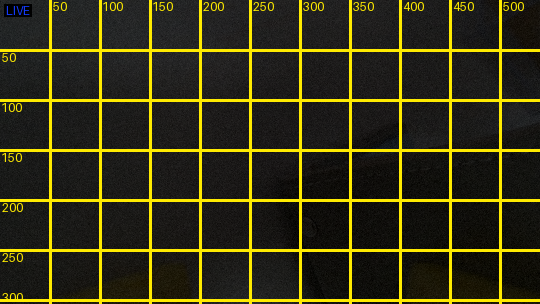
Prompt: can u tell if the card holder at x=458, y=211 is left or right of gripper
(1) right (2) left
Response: (1)

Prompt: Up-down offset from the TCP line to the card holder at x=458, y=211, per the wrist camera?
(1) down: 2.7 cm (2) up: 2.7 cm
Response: (2)

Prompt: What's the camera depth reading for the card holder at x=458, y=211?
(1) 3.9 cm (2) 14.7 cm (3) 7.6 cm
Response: (3)

